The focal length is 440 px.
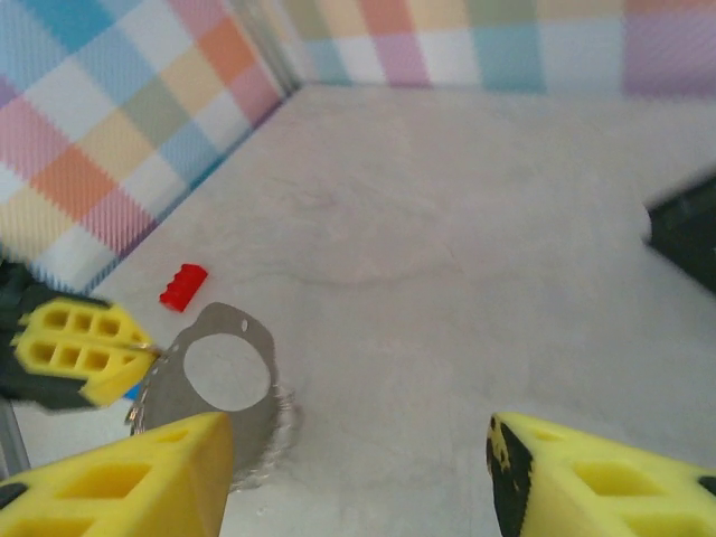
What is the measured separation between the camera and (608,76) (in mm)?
475

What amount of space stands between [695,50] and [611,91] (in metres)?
0.083

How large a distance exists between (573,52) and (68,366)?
21.49 inches

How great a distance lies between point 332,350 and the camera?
0.424 metres

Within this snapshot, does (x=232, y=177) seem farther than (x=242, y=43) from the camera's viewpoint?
No

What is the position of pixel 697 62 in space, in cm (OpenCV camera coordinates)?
(32.6, -19.7, 41.3)

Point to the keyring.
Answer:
(169, 392)

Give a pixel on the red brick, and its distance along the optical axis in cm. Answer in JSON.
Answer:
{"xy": [184, 286], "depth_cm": 56.5}

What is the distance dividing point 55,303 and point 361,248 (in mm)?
319

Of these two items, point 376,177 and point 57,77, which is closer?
point 376,177

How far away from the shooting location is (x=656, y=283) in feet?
1.094

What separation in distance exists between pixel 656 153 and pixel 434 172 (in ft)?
0.721

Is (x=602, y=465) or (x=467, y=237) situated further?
(x=467, y=237)

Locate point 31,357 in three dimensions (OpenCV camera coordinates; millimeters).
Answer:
(-154, 42, 209)

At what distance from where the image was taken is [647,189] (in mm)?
387

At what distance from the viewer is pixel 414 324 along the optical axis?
1.323ft

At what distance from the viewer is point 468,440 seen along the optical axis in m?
0.321

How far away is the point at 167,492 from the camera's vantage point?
64mm

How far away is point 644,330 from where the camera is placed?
316mm
